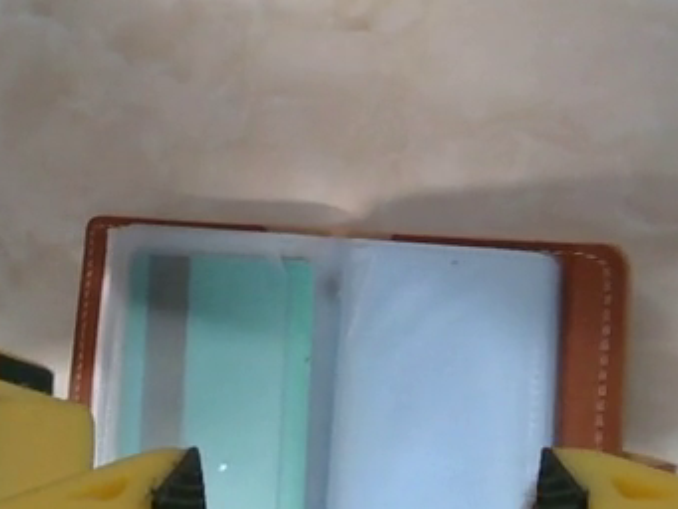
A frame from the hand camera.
Q: Could you estimate how far the floppy card holder at [454, 380] is from the camera? Use a full sentence.
A: The distance between the lens and the floppy card holder at [454, 380] is 7.3 inches.
Q: What's the z-distance of the spot at pixel [396, 382] from the camera? Use a full sentence.
A: As far as I can tell, the spot at pixel [396, 382] is 7.4 inches from the camera.
Q: If I'm looking through this camera, how far away is the spot at pixel [233, 112]? Use a full sentence.
A: The spot at pixel [233, 112] lies at roughly 8.8 inches from the camera.
